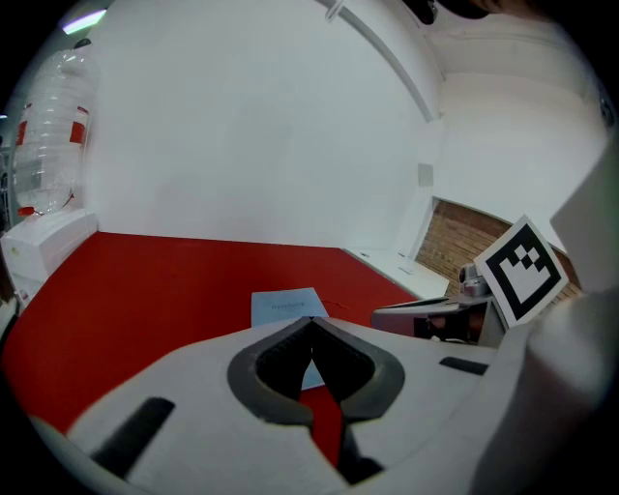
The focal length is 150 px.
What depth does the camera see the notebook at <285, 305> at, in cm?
The camera is 29.4 cm from the notebook at <285, 305>.
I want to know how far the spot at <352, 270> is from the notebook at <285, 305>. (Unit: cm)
Somewhere around 41.7 cm.
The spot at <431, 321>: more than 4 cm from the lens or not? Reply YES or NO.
YES
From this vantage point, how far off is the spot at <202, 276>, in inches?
12.1 in.
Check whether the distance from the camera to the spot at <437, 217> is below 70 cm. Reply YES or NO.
NO
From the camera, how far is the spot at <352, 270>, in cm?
It's about 63.3 cm away.
